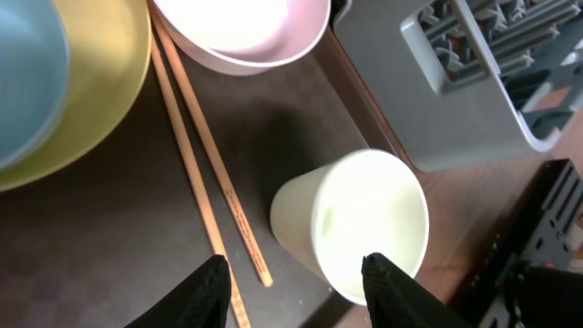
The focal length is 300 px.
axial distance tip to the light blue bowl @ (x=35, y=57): 10.3 centimetres.
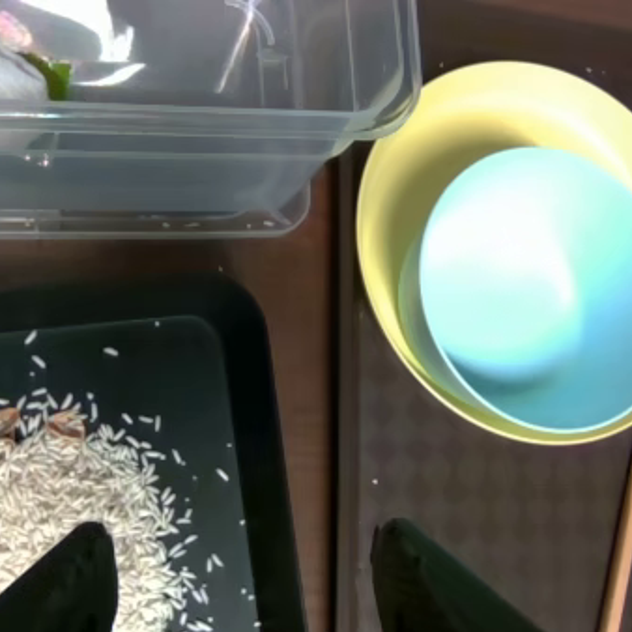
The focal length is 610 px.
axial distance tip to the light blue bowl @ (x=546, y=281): 21.1 centimetres.
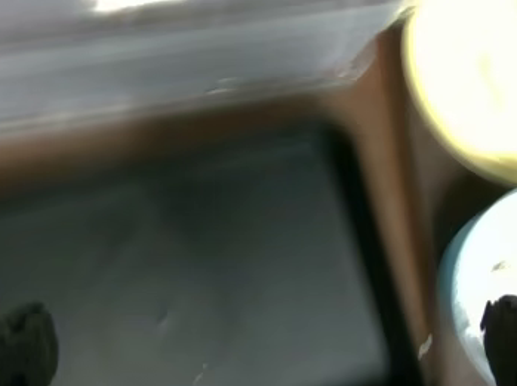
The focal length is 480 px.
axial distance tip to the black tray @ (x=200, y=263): 16.4 centimetres.
